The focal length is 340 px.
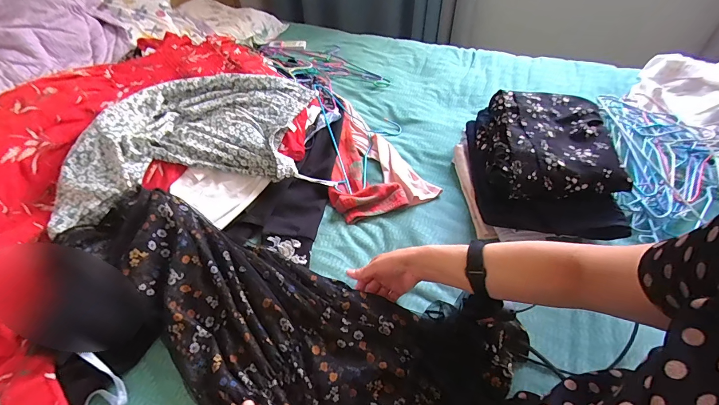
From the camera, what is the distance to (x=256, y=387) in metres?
0.480

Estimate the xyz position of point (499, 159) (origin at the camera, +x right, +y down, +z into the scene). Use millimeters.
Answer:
(257, -80, 628)

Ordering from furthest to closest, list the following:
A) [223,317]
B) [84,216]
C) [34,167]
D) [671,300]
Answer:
[34,167], [84,216], [223,317], [671,300]

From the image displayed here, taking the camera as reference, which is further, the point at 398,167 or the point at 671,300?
the point at 398,167

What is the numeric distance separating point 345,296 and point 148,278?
1.031 ft

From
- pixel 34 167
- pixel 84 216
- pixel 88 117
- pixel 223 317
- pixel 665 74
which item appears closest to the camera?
pixel 223 317

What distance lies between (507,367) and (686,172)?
0.649 metres

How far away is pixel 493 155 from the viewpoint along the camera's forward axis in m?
0.661

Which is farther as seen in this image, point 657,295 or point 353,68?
point 353,68

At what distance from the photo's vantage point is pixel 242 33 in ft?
3.883

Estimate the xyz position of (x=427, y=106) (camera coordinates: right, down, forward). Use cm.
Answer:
(19.9, -28.0, 99.5)

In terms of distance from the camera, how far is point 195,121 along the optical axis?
2.569ft

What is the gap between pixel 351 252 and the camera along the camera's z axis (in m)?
0.646

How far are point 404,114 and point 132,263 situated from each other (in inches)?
28.86

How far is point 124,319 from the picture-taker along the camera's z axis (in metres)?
0.516

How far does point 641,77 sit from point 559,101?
52.9 cm

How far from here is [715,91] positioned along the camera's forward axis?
89.2cm

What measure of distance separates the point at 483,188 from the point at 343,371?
16.42 inches

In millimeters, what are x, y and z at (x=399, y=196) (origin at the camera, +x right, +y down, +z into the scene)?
(84, -13, 710)

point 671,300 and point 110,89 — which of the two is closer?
point 671,300

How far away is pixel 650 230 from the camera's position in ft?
2.106

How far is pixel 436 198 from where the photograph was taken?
73.3 cm

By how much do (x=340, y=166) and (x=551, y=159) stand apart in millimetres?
435
